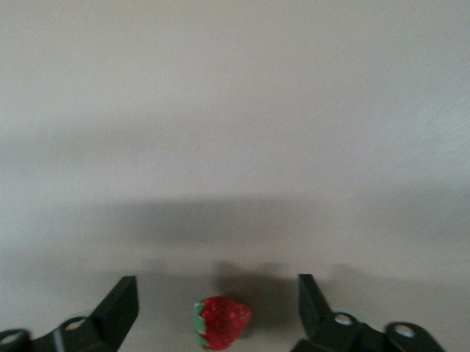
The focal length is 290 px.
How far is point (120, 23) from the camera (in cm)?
21.9
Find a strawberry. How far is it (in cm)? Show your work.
Location: (220, 323)
Edges: (193, 323), (248, 323)
Size in the image = 248 - 193 = 55 px
Actual size ≈ 3.4 cm
Distance = focal length · actual size / size in the image = 290 · 3.4 / 55 = 17.9 cm
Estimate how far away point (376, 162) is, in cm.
16.4
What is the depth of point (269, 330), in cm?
18.2
